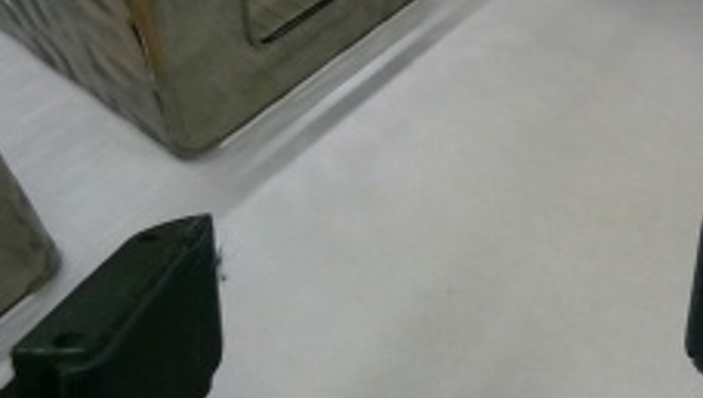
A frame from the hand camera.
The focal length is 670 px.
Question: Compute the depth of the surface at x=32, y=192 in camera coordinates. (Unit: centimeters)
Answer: 23.5 cm.

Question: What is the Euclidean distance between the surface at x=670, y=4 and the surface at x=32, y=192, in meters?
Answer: 0.280 m.

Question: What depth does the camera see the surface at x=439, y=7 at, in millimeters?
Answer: 299 mm.

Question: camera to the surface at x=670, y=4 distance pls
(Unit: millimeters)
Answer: 301 mm.

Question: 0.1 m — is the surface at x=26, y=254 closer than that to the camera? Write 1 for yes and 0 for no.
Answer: 0

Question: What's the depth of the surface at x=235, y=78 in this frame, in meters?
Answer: 0.232 m.

